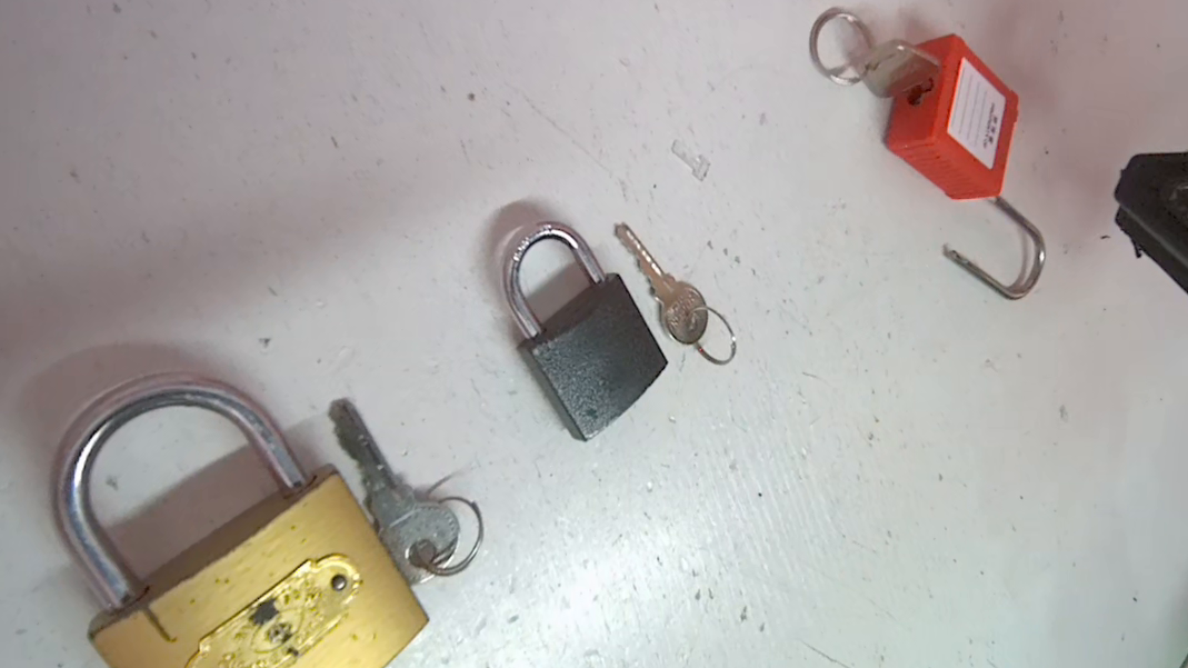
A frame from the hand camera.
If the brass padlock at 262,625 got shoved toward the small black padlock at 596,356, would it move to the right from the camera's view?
yes

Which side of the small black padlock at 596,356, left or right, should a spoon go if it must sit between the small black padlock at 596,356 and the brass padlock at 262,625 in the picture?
left

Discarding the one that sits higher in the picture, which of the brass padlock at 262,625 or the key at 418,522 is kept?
the brass padlock

